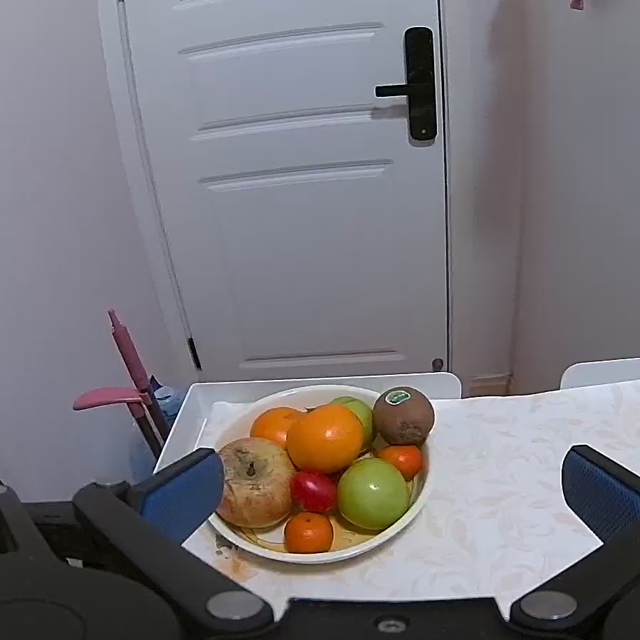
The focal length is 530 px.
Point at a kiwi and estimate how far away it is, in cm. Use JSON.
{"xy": [405, 415], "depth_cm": 42.0}
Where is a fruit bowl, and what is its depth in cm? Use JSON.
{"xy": [353, 541], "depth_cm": 38.8}
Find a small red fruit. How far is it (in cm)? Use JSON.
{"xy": [313, 489], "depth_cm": 37.2}
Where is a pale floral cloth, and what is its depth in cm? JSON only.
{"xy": [496, 531], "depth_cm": 39.6}
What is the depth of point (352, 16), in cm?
107.3
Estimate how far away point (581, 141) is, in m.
0.85
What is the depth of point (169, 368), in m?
1.48
